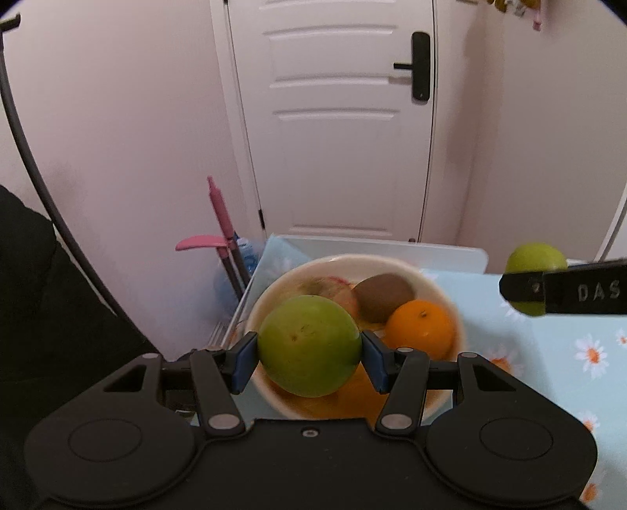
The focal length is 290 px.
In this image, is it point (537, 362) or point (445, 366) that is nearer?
point (445, 366)

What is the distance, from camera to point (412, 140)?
102.9cm

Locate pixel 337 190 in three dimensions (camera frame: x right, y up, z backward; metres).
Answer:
(0.118, 0.354, -1.257)

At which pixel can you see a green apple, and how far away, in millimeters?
[310,345], 123 millimeters

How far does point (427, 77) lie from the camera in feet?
2.73

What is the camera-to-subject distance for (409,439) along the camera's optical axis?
55 millimetres

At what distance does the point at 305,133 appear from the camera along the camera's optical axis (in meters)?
1.10

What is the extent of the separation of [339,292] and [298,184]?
1106 millimetres

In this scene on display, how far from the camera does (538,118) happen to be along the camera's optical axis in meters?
0.49

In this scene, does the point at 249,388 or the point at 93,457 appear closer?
the point at 93,457

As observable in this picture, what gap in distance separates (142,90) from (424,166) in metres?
1.06

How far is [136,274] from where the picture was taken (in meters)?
0.69

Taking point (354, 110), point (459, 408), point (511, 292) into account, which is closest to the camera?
point (459, 408)

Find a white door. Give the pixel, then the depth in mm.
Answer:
(337,118), 1034 mm

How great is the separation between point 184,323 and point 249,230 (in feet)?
2.12

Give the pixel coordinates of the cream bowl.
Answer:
(428, 290)

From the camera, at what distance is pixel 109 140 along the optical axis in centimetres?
53.0

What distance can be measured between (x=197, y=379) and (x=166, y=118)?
90.9 cm

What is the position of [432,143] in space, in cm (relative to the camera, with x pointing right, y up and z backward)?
(48.8, 50.8, -101.7)

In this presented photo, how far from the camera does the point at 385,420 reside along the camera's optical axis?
0.200 feet

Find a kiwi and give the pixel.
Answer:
(386, 296)
